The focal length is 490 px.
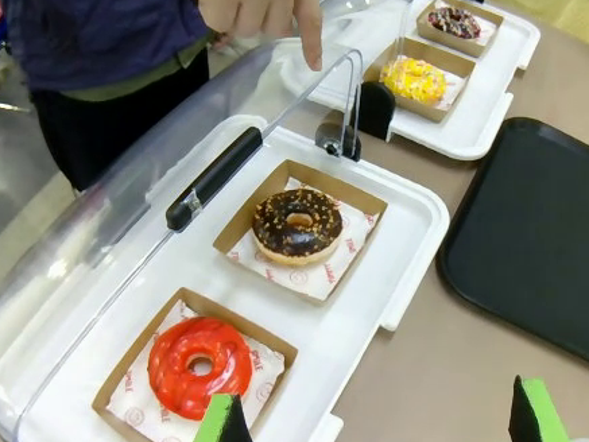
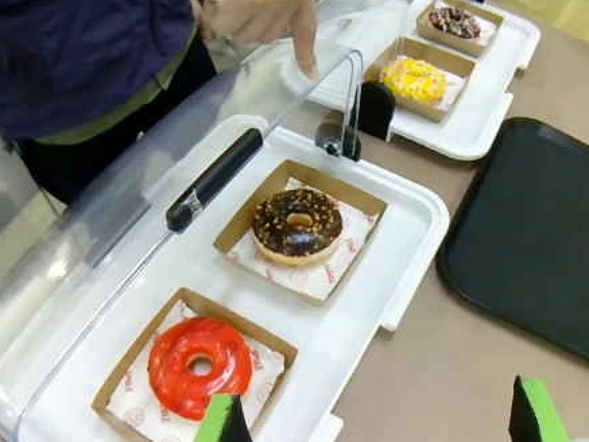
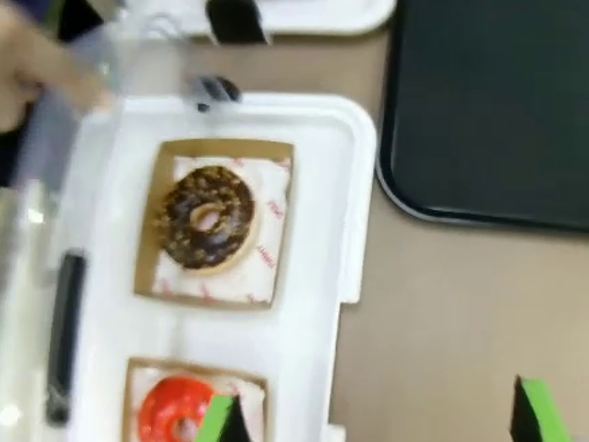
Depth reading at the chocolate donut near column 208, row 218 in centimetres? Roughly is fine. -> 42 centimeters
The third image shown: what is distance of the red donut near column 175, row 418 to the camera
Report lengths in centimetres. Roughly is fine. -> 38 centimeters
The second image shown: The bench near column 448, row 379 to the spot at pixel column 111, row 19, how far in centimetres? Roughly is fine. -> 50 centimeters
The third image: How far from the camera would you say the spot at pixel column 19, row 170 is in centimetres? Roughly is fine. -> 43 centimeters
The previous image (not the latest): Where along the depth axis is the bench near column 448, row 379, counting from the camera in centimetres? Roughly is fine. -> 43 centimeters
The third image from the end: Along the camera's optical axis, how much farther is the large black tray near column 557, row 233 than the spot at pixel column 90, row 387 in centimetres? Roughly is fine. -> 12 centimeters
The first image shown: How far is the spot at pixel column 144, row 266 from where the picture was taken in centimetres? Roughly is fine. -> 51 centimeters
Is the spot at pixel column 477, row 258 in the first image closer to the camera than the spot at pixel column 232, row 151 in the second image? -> no
